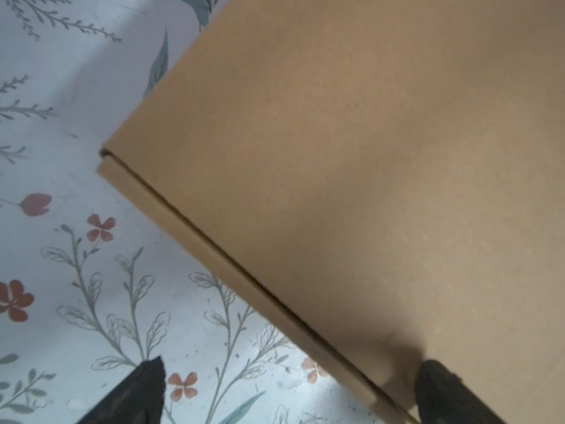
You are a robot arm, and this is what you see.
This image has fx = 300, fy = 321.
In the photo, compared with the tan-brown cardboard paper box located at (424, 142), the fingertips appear lower.
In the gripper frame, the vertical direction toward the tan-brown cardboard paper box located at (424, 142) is up.
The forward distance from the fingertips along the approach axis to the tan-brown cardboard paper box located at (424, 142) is 0.031 m.
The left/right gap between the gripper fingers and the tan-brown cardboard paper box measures 0.041 m to the right.
